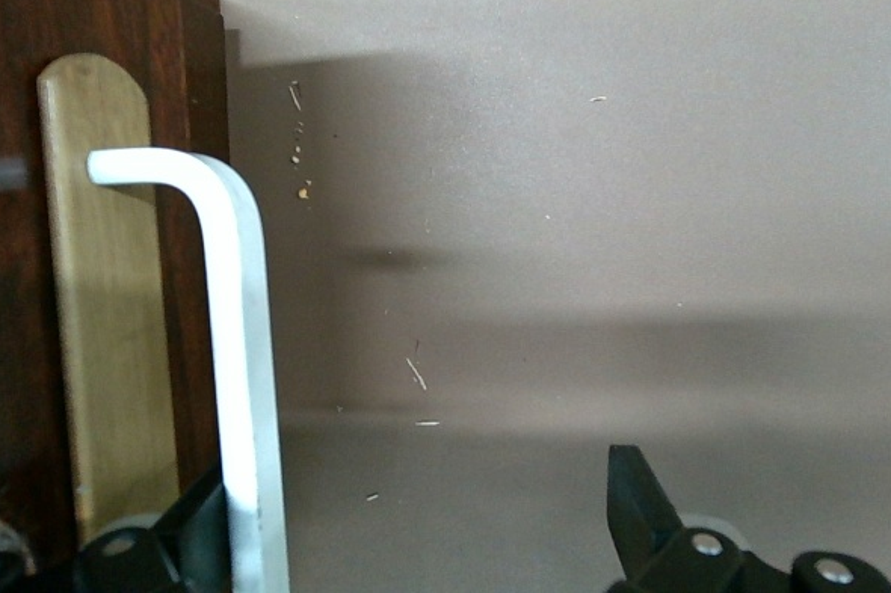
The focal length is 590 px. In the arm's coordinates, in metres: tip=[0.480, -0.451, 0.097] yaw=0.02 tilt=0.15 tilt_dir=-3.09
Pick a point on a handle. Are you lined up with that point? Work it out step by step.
Handle: at (236, 368)
Going straight down, the gripper lands at: (486, 352)
Error right in the image: about -0.034 m
Error up in the image: about 0.039 m (as if seen from straight overhead; perspective puts the point's pixel below the landing spot)
Image right, in the arm's axes = (cos(yaw), sin(yaw)) = (cos(0.02), sin(0.02)) = (1.000, 0.020)
Image up, in the arm's axes = (-sin(yaw), cos(yaw)) = (-0.020, 1.000)
Move = error right * image right + error up * image up = -0.034 * (1.000, 0.020) + 0.039 * (-0.020, 1.000) = (-0.035, 0.038) m
Goal = tip + move = (0.480, -0.451) + (-0.035, 0.038) = (0.445, -0.413) m
Distance to move = sqrt((-0.035)^2 + 0.038^2) = 0.052 m
Lined up (within 0.02 m)? 0.052 >= 0.02, so no
